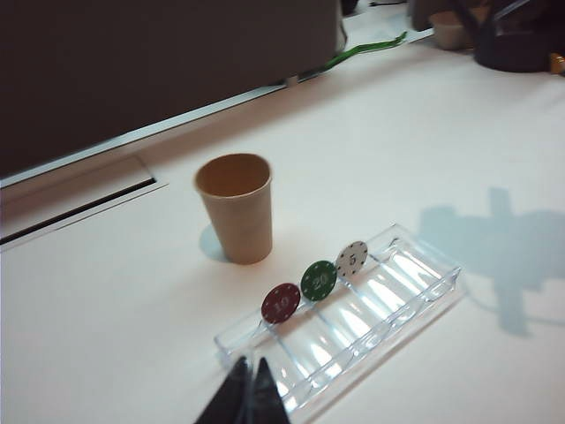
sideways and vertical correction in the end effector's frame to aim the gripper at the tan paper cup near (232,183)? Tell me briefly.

Go 5.3 centimeters left and 9.3 centimeters down.

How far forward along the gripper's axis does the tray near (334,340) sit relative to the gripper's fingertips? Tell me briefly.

Close to 17.3 centimeters.

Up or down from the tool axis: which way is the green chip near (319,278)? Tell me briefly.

The gripper should go down.

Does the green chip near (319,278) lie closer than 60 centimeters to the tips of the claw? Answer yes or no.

yes

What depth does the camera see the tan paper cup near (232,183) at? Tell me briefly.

Its depth is about 41.1 centimeters.

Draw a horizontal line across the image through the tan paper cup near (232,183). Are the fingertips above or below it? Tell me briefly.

In the image, the fingertips are below the tan paper cup near (232,183).

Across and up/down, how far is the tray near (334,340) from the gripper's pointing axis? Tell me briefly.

Move 4.4 centimeters right and 17.1 centimeters down.

